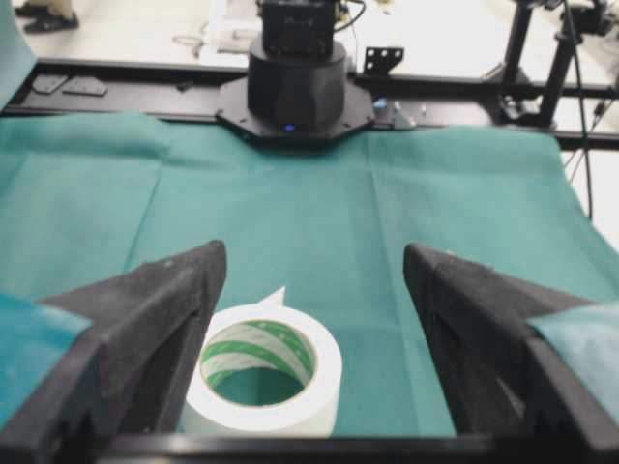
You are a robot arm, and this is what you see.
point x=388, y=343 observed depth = 51.7 cm.
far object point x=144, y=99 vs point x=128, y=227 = Point x=144, y=99.
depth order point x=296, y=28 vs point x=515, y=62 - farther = Point x=515, y=62.
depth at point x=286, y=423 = 37.4 cm.
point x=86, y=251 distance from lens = 59.9 cm.
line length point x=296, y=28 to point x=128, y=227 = 30.2 cm.
